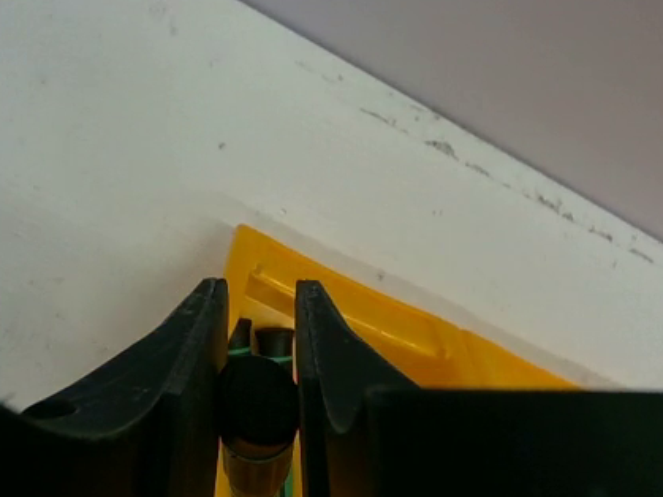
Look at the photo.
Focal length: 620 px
Camera distance of the slim dark green driver at [258, 415] in centimetres? No need to be exact. Say it as you would aloud. -> Ten centimetres.
Find the real distance, not the image one, between point [356, 81] and the slim dark green driver at [258, 415]. [centimetres] No need to be exact. Say it as you would aloud. -> Twenty-five centimetres.
Estimate depth: point [269, 70]. [centimetres] No need to be exact. Say it as you would aloud. -> Thirty-one centimetres.
For this image, is the camera closer to point [121, 311] or not, when compared with point [465, 292]? -> Yes.
Range to point [356, 81] in centimetres? No need to be exact. Say it as you would aloud. -> Thirty-three centimetres.
